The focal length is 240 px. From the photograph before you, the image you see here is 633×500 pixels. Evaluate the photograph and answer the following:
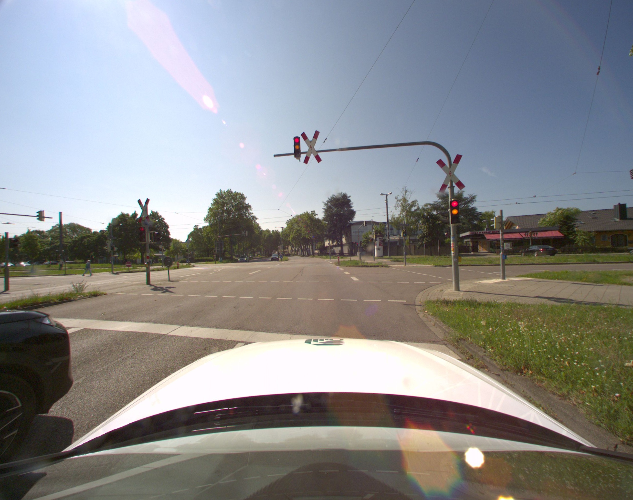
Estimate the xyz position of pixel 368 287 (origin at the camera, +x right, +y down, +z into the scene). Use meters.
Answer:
(1.88, 1.52, 9.34)

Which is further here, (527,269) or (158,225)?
(158,225)

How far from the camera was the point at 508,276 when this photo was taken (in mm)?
12215

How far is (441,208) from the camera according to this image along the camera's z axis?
223 ft

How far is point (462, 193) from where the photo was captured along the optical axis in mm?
67596

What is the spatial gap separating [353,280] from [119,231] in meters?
61.1

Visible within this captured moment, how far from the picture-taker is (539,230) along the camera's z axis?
124ft

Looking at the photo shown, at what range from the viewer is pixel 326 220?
67.5 meters

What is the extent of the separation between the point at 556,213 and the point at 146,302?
53608 millimetres

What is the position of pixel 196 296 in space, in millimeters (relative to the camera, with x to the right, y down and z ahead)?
(-4360, 1655, 8332)

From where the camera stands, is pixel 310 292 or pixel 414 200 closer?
pixel 310 292

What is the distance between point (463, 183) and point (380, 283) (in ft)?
16.2

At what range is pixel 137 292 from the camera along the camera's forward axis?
9739 millimetres

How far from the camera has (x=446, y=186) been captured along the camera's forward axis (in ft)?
27.8

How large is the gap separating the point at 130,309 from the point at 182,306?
125 centimetres

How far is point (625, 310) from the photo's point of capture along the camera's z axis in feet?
14.8

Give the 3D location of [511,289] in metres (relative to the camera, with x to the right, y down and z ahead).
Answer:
(6.68, 1.41, 8.30)

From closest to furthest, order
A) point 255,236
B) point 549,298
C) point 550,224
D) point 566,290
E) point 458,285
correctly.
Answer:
point 549,298 → point 566,290 → point 458,285 → point 550,224 → point 255,236

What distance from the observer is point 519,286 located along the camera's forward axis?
8.66m

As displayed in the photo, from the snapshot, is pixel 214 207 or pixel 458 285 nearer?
pixel 458 285

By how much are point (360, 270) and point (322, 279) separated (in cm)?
494

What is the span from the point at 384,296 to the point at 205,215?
6105 cm

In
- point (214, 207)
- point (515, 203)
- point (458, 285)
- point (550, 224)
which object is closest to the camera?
point (458, 285)
